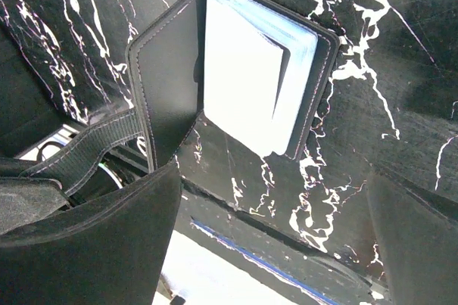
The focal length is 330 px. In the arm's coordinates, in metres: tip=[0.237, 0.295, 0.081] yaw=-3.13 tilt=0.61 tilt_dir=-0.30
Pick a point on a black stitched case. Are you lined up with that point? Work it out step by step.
Black stitched case: pixel (166, 51)
Where the gripper would land if it went straight down: (334, 99)
Error right in the picture ≈ -0.067 m
Error up in the picture ≈ 0.037 m
Picture right, in the arm's axes = (cos(yaw), sin(yaw)) = (cos(-3.13), sin(-3.13)) = (-1.000, -0.012)
Picture up, in the arm's axes = (-sin(yaw), cos(yaw)) = (0.012, -1.000)
Move = error right × picture right + error up × picture up = -0.067 × (-1.000, -0.012) + 0.037 × (0.012, -1.000) = (0.067, -0.036) m
New position = tip + move = (0.237, 0.295) + (0.067, -0.036) = (0.304, 0.259) m
Distance to move = √(0.067² + (-0.036)²) = 0.076 m
Lined up (within 0.02 m)? 0.076 ≥ 0.02, so no
